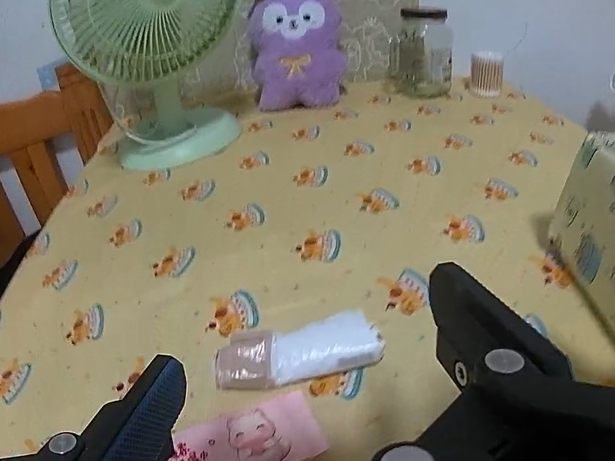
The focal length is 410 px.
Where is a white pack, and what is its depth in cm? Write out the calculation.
Position in the image: (301, 357)
Edges: (213, 369), (381, 336)
Apparent size = √((381 − 213)² + (369 − 336)²) = 171 px
Actual size ≈ 9.4 cm
Distance from the camera = focal length × actual size ÷ apparent size = 410 × 9.4 ÷ 171 = 22.5 cm
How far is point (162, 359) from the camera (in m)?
0.104
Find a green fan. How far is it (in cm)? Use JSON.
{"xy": [150, 12], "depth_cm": 30.7}
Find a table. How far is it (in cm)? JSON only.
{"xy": [334, 209], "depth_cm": 35.2}
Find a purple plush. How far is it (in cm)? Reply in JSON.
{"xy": [298, 51], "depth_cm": 52.4}
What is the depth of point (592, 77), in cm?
71.8
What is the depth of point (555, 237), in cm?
27.2
